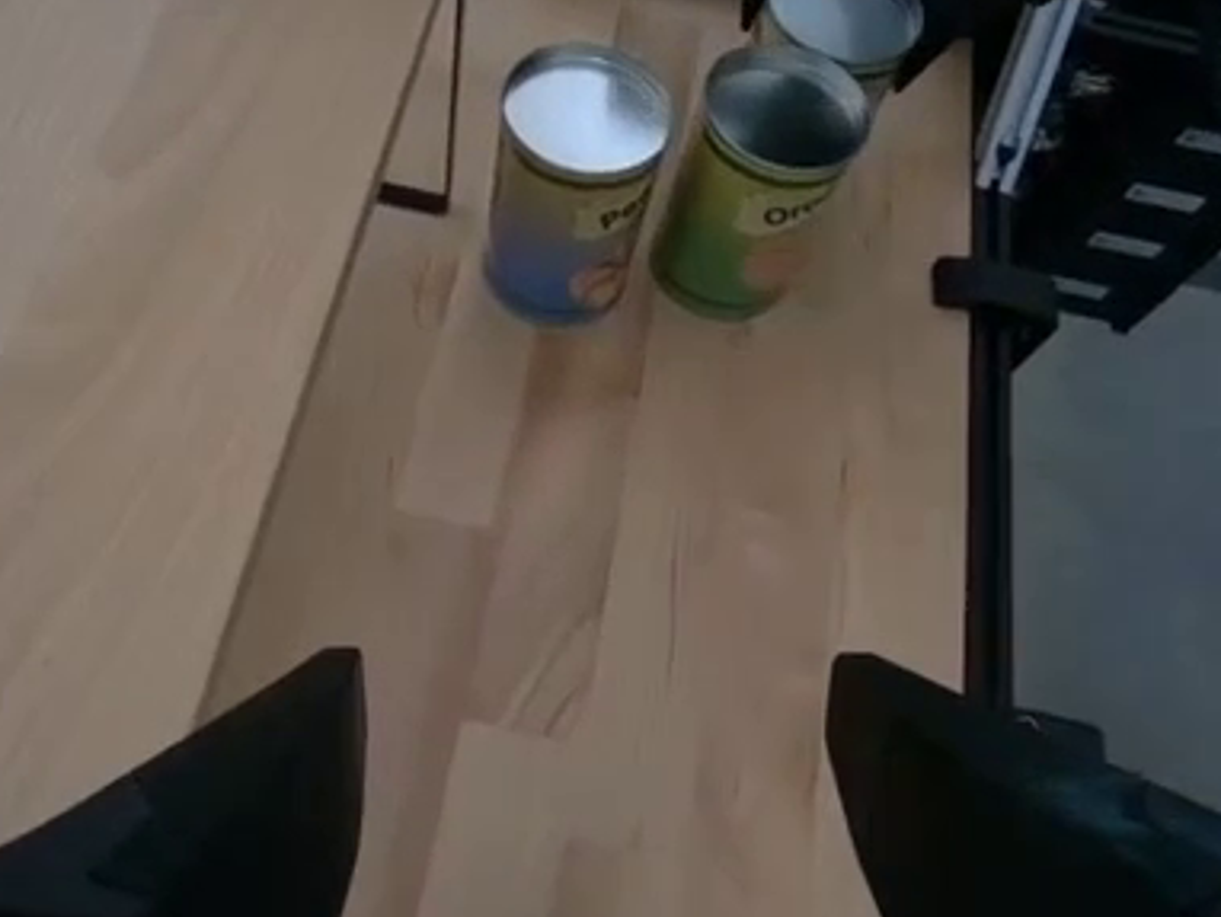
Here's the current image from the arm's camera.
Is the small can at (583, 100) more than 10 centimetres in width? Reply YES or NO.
NO
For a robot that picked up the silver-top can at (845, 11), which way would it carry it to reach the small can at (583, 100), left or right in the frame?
left
